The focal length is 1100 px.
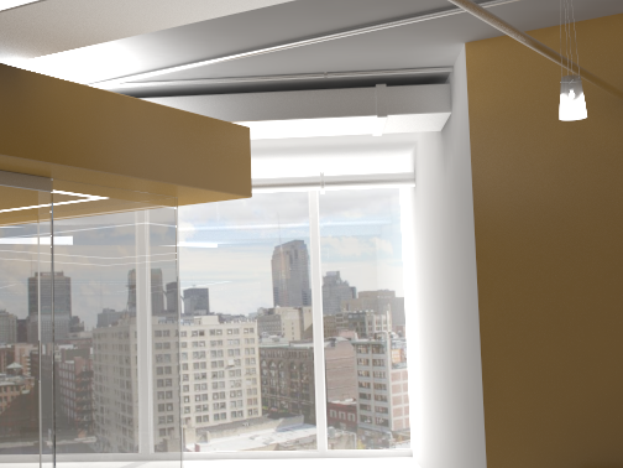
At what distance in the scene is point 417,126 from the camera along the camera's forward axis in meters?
11.9

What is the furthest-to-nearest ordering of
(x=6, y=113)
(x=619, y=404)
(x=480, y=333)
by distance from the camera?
(x=480, y=333) → (x=619, y=404) → (x=6, y=113)

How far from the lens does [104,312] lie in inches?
374

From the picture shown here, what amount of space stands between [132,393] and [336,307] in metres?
8.38

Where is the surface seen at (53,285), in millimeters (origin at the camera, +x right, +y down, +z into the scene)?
(-2144, 429, 8980)

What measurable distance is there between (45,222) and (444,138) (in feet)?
15.5

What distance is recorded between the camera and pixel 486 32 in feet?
32.0

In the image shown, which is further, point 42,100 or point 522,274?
point 522,274

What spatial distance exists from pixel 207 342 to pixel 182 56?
28.1 ft

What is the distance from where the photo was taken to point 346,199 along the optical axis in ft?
59.3

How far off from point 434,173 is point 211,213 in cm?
596

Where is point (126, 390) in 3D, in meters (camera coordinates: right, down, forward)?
(-1.65, 1.40, 9.68)

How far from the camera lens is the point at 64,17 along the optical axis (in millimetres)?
7123

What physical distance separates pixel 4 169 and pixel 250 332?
9.69 metres

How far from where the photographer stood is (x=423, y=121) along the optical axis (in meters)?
11.6

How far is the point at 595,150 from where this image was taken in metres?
9.40

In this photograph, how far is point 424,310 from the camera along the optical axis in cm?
1475

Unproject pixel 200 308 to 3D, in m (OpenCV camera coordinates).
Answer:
(-1.81, 1.23, 17.90)

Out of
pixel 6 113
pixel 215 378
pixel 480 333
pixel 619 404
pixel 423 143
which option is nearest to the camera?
pixel 6 113

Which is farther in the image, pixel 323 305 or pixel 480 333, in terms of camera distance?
pixel 323 305

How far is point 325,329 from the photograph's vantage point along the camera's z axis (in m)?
17.9

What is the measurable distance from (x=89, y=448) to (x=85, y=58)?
3518 mm

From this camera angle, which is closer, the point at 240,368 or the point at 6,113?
the point at 6,113
